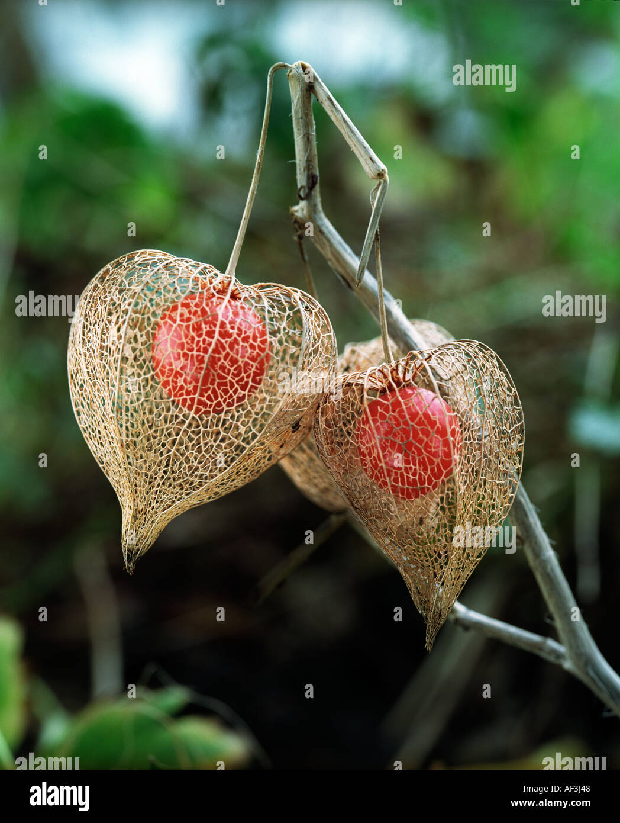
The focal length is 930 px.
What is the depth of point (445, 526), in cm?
13.7
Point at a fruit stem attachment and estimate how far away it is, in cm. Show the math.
Location: (255, 174)
Edges: (232, 276), (278, 63)
Apparent size = sqrt((278 - 232)^2 + (276 - 63)^2) = 218 px
True size: about 3.3 cm
Distance = focal length * true size / apparent size = 930 * 3.3 / 218 = 14.1 cm
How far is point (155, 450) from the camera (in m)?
0.141
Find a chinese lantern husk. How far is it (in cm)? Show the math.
Location: (156, 422)
Edges: (126, 565), (235, 282)
Apparent size = sqrt((235 - 126)^2 + (565 - 282)^2) = 303 px
True size: about 4.7 cm
Distance = focal length * true size / apparent size = 930 * 4.7 / 303 = 14.4 cm
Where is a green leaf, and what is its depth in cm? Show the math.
Location: (149, 736)
Edges: (38, 752), (244, 739)
Apparent size = sqrt((244 - 38)^2 + (752 - 739)^2) = 206 px
True size: about 4.5 cm
Distance = focal length * true size / apparent size = 930 * 4.5 / 206 = 20.3 cm
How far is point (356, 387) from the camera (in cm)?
14.2
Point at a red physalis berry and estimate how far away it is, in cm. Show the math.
Location: (210, 351)
Edges: (203, 414), (216, 293)
Apparent size = sqrt((216 - 203)^2 + (414 - 293)^2) = 122 px
True size: about 1.8 cm
Distance = focal length * true size / apparent size = 930 * 1.8 / 122 = 13.7 cm
